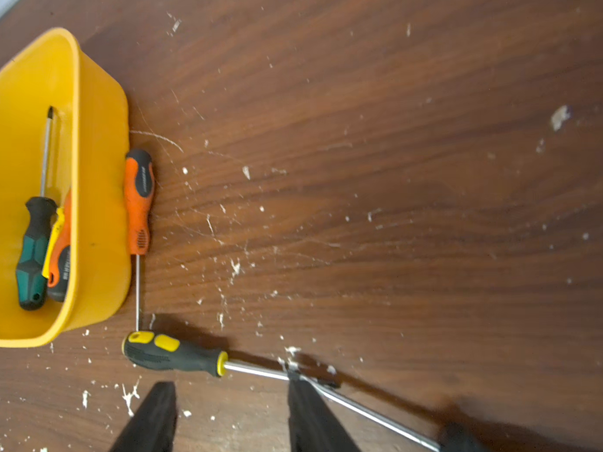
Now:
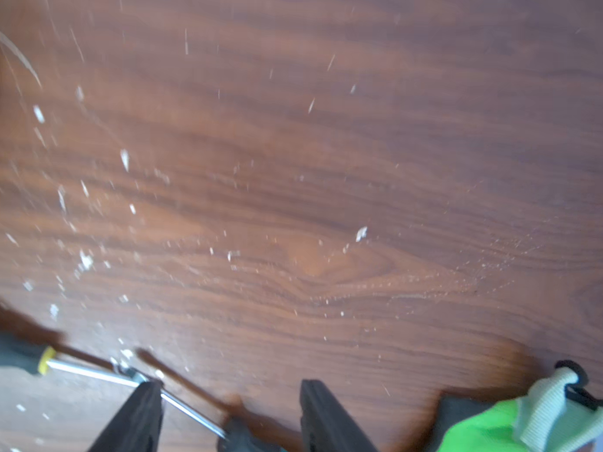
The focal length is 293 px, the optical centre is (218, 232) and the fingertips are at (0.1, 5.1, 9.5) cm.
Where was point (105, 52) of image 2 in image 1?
[216, 107]
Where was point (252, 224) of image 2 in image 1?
[385, 173]
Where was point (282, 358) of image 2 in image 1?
[501, 326]
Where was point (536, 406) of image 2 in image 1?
out of view
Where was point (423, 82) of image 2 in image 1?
out of view
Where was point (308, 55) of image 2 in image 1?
out of view
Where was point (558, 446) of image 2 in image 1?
out of view
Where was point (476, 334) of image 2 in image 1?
out of view
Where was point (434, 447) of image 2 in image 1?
out of view
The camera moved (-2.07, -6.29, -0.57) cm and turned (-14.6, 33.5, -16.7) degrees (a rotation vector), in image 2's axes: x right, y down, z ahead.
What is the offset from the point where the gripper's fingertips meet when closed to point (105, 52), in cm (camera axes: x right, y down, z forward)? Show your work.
Match in image 1: (216, 107)
Lens distortion: small
Without the rotation = (216, 107) rotated by (14.6, -33.5, 16.7) degrees = (74, -52)
Disparity in y = -52 - 52 = -104 px
Pixels from centre = -52 - 232 = -284 px
Depth = (focal length * move down - pixels from centre * move ahead) / disparity = (293 * (-6.29) - (-284) * (-0.57)) / (-104) = (-1842.97 - 161.88) / (-104) = -2004.85 / (-104) = 19.3 cm
Right of the camera ≈ -7.5 cm
Down from the camera ≈ -11.2 cm
From the fingertips = (right, down, depth) - fingertips = (-7.5, -11.2, 19.3) - (0.1, 5.1, 9.5) = (-7.6, -16.3, 9.8) cm
Between the fingers? no
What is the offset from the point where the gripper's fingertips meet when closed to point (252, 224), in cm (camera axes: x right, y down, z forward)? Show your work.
Match in image 1: (385, 173)
Lens distortion: small
Without the rotation = (385, 173) rotated by (14.6, -33.5, 16.7) degrees = (223, 128)
Disparity in y = 128 - 224 = -96 px
Pixels from centre = 128 - 232 = -104 px
Depth = (focal length * move down - pixels from centre * move ahead) / disparity = (293 * (-6.29) - (-104) * (-0.57)) / (-96) = (-1842.97 - 59.28) / (-96) = -1902.25 / (-96) = 19.8 cm
Right of the camera = (x - centre x) * depth / focal length = (252 - 218) * 19.8 / 293 = 2.3 cm
Down from the camera = (y - centre y) * depth / focal length = (224 - 232) * 19.8 / 293 = -0.5 cm
From the fingertips = (right, down, depth) - fingertips = (2.3, -0.5, 19.8) - (0.1, 5.1, 9.5) = (2.2, -5.6, 10.3) cm
Between the fingers? no
